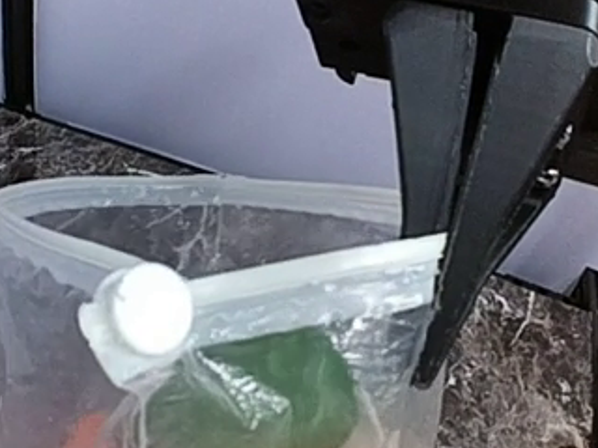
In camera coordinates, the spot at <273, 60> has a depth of 66.0 cm.
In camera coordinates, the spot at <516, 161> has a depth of 12.3 cm.
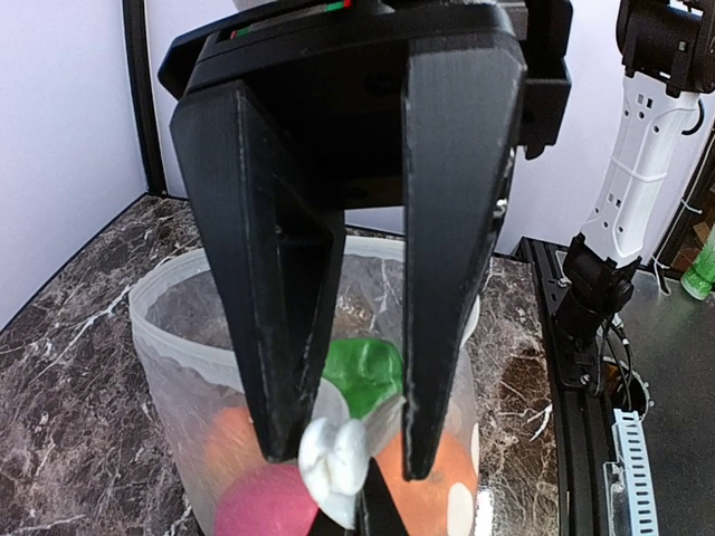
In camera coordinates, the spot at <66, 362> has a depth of 36.3 cm.
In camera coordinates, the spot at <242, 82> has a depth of 6.9 cm.
